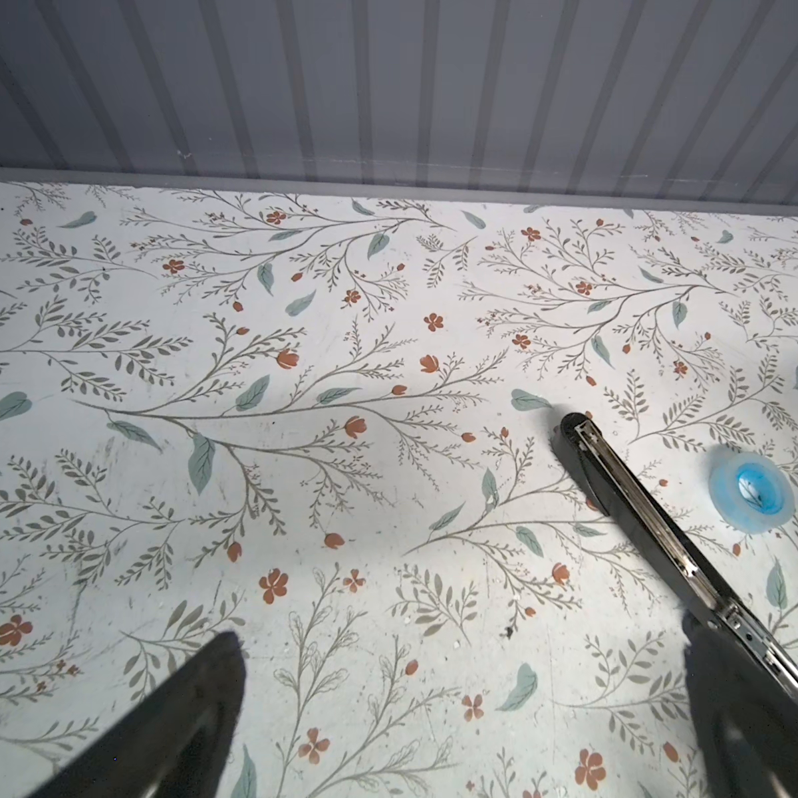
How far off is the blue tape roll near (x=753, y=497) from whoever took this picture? About 32.9 cm.
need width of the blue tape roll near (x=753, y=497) About 5.5 cm.
